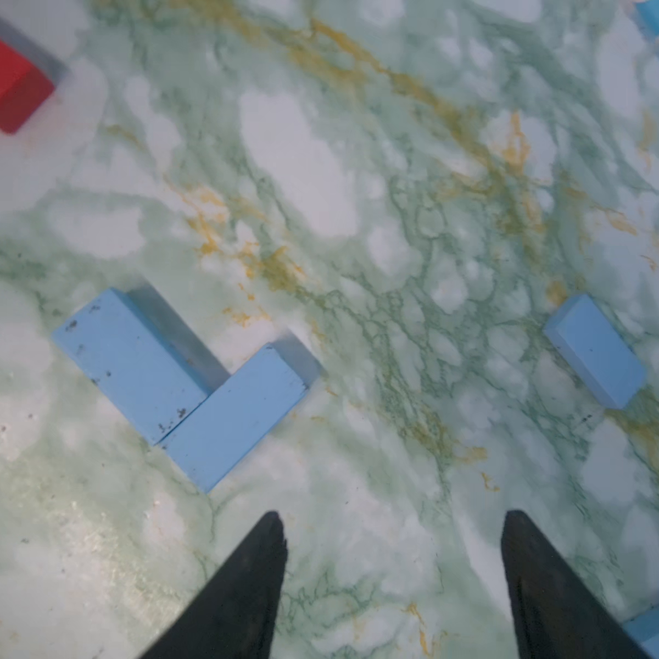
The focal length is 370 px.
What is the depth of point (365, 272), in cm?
19.9
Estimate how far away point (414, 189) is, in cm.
21.0
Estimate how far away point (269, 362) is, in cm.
17.0
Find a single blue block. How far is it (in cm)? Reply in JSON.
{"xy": [595, 350], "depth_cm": 21.4}
